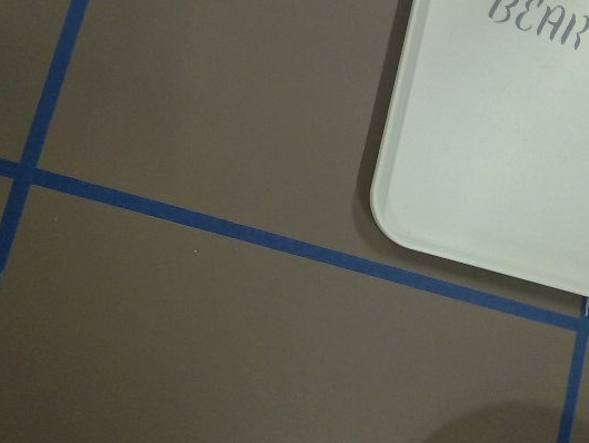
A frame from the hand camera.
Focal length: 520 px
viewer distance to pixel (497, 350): 0.372 m.
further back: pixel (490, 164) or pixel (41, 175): Pixel (490, 164).
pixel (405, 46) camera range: 0.365 m.
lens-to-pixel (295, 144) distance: 0.349 m.
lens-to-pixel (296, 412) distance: 0.338 m.
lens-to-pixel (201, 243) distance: 0.332 m.
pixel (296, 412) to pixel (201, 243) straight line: 0.125 m.
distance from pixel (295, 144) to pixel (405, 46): 0.106 m.
